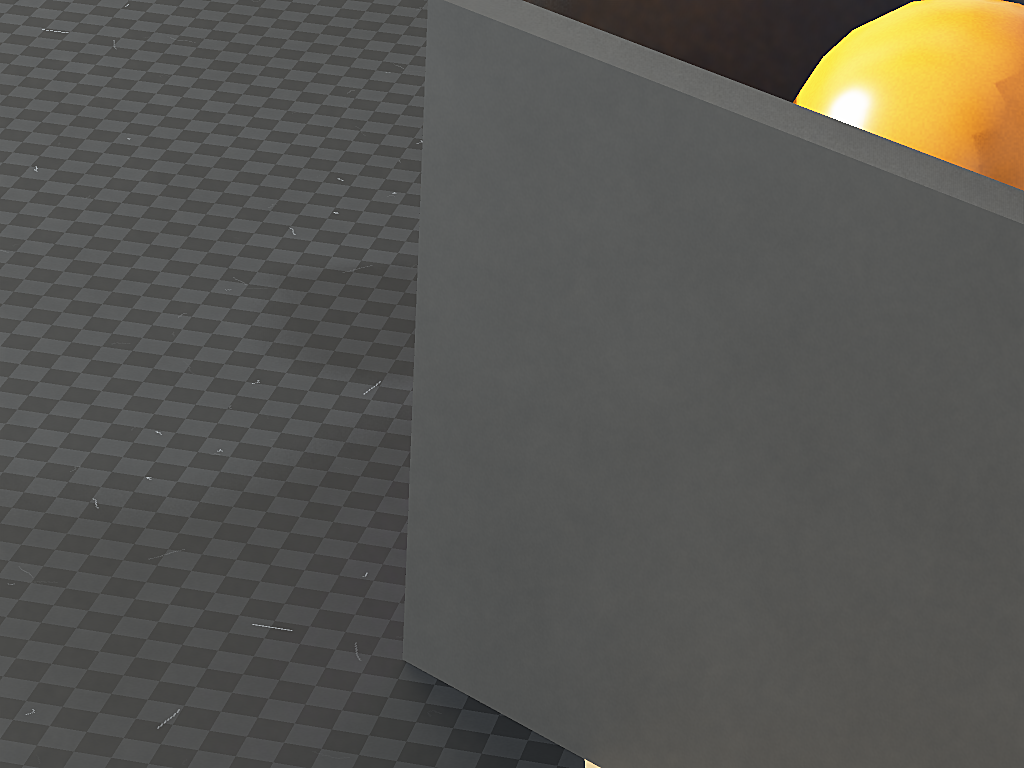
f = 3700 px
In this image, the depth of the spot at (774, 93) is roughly 35.5 inches.
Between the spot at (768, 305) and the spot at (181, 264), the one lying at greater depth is the spot at (181, 264).
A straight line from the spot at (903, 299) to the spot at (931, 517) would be 1.8 inches long.
